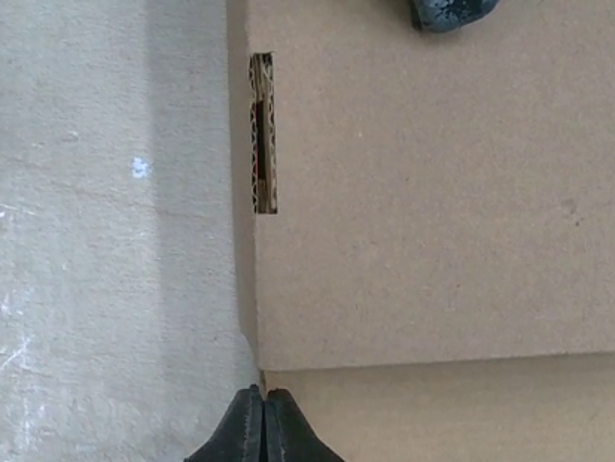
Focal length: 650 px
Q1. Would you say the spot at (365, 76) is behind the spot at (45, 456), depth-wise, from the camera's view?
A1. No.

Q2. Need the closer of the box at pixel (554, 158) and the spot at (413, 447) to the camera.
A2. The box at pixel (554, 158).

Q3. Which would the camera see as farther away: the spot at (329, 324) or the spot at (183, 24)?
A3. The spot at (183, 24).

